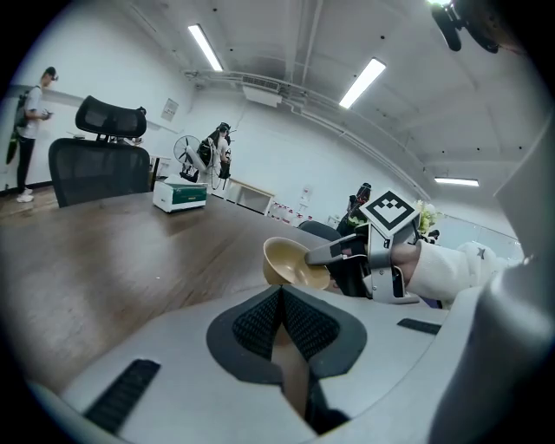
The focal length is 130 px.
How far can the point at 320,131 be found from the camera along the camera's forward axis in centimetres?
280.4

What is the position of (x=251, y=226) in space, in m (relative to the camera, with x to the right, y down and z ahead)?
(-0.093, 0.021, 0.454)

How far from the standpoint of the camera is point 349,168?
300.6 centimetres

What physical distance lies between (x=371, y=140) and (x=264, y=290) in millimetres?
4162

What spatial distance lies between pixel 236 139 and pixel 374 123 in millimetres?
3485

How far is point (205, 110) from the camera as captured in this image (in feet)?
8.526

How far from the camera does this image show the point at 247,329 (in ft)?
0.206

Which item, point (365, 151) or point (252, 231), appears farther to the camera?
point (365, 151)

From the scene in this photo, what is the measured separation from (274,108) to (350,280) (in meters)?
3.806

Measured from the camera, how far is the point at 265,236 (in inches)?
16.61

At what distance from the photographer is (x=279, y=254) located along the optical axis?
23.6cm

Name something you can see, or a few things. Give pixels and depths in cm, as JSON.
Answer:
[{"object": "held bowl", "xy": [289, 259], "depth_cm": 24.1}]

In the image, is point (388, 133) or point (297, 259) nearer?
point (297, 259)

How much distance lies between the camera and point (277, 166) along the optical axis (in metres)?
2.993

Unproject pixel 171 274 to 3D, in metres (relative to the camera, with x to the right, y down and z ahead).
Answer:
(-0.155, 0.078, 0.152)

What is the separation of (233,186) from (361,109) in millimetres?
3713

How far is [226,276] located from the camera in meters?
0.200
